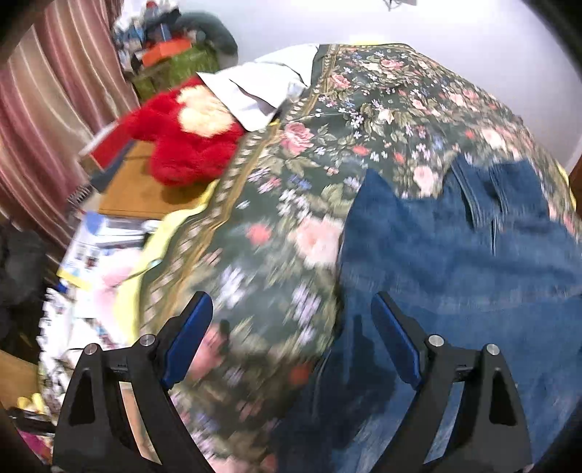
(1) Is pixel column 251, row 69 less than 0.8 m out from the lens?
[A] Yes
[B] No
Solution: [A]
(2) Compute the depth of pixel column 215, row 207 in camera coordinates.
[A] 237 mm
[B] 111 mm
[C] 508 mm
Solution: [A]
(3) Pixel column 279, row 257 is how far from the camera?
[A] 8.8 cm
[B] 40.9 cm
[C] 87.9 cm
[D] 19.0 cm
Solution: [D]
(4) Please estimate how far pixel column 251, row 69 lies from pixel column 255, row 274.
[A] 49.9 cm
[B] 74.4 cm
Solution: [A]
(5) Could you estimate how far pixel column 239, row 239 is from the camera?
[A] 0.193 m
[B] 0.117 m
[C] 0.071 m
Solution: [A]
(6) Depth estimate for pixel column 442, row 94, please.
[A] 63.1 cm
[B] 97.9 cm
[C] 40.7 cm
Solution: [C]
